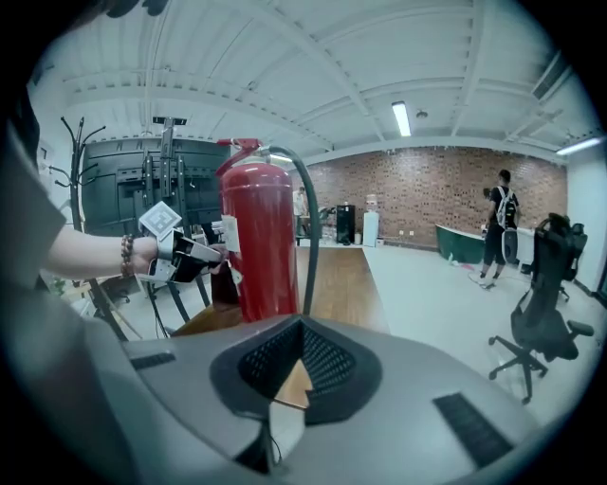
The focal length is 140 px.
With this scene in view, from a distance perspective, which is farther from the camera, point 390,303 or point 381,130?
point 381,130

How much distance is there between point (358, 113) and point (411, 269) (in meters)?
3.130

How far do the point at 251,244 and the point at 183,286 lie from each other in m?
2.559

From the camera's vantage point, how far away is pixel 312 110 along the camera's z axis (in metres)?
2.194

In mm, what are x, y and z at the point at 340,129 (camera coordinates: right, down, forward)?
(935, -2702, 2905)

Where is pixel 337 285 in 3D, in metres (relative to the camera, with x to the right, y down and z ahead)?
(0.145, 0.190, 0.575)

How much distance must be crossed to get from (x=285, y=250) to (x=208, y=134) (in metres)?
3.992

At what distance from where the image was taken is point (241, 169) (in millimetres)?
185

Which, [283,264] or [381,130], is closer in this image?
[283,264]

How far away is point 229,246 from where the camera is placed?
0.700ft

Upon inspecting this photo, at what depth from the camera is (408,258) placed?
8.295 ft

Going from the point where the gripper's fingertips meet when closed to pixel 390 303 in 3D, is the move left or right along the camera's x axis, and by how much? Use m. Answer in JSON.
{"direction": "right", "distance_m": 1.016}

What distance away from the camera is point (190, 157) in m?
0.855

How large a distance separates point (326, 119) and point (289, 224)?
349.4 centimetres

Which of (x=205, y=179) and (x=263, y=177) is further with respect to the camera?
(x=205, y=179)

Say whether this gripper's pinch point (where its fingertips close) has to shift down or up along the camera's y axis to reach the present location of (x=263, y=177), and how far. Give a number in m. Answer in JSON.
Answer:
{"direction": "up", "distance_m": 0.141}

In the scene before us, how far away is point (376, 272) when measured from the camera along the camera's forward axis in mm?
2159

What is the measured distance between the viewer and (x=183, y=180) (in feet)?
2.513

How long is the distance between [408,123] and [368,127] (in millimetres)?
1199

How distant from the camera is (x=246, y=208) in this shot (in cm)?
18.9

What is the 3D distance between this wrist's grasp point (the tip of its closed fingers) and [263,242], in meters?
0.123

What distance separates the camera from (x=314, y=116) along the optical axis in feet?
7.877

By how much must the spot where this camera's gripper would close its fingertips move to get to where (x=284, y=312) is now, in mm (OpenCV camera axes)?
(-27, 81, 142)

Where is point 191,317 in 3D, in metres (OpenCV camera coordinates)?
(-1.230, 0.858, 1.233)

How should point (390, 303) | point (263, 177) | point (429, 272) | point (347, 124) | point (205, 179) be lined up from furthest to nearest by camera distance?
point (347, 124) → point (429, 272) → point (390, 303) → point (205, 179) → point (263, 177)

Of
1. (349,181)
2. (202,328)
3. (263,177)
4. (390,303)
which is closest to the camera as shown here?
(263,177)

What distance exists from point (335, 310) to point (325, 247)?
27.71 inches
